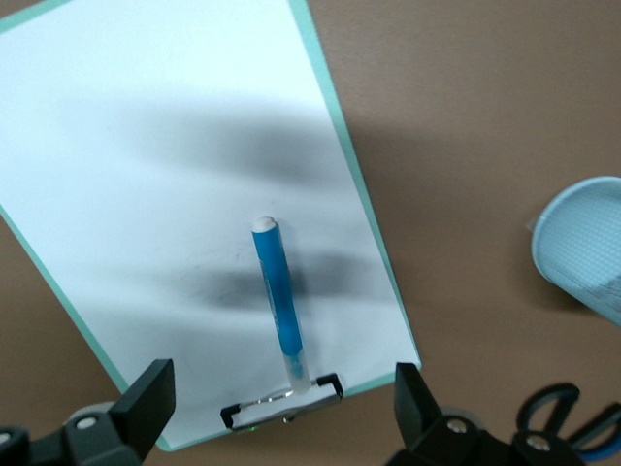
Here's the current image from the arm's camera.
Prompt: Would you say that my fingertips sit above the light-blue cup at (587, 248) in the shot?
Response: Nope.

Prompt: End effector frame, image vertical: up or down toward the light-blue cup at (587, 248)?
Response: In the picture, up.

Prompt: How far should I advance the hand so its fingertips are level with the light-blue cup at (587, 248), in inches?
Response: Estimated 2 inches.

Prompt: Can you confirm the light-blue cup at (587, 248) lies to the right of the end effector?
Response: Yep

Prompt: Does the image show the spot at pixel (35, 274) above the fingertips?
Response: Yep.

